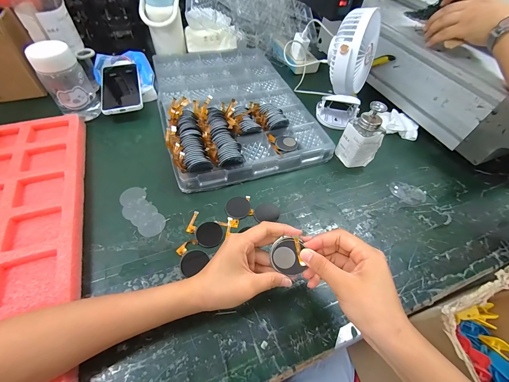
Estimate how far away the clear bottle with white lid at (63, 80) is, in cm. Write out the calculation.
Opposite edges: (40, 41), (89, 121)
Actual span ≈ 17.9 cm
Span in the image = √((89 − 40)² + (121 − 41)²) = 94 px
Focal length ≈ 230 px
Distance from the camera = focal length × actual span ÷ span in the image = 230 × 17.9 ÷ 94 = 43.8 cm
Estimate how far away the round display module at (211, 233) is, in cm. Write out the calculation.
Opposite edges: (195, 234), (223, 234)
Actual span ≈ 4.2 cm
Span in the image = 223 − 195 = 28 px
Distance from the camera = focal length × actual span ÷ span in the image = 230 × 4.2 ÷ 28 = 34.5 cm
